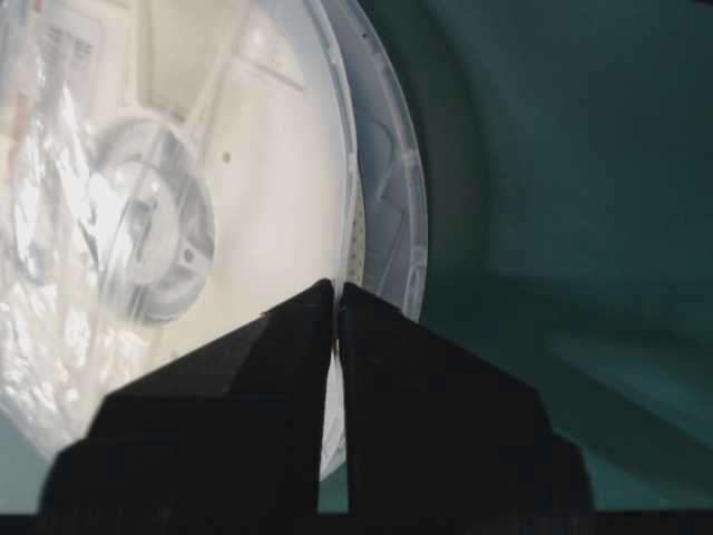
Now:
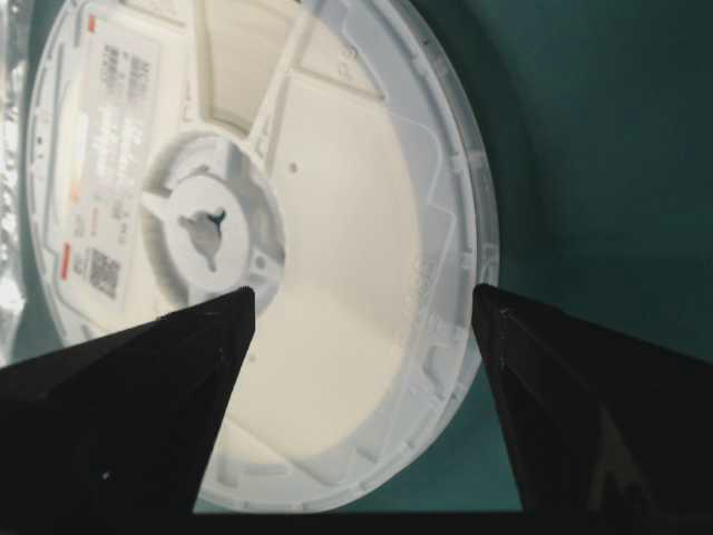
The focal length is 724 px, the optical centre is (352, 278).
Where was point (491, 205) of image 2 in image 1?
moved
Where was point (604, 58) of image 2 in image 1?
out of view
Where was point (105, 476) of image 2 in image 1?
on the gripper
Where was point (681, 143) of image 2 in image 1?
out of view
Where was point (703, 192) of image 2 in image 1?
out of view
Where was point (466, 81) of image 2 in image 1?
moved
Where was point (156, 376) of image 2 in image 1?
on the gripper
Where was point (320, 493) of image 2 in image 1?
out of view
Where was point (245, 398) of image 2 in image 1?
out of view
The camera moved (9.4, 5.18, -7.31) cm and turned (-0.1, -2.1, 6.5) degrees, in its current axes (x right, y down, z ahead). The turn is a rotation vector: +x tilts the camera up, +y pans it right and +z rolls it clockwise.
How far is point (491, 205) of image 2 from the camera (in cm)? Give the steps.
In image 1: it moved, so can't triangulate
Depth by eye ≈ 16.0 cm
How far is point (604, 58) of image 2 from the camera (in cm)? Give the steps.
In image 1: out of view, so can't triangulate
Depth by eye ≈ 14.7 cm
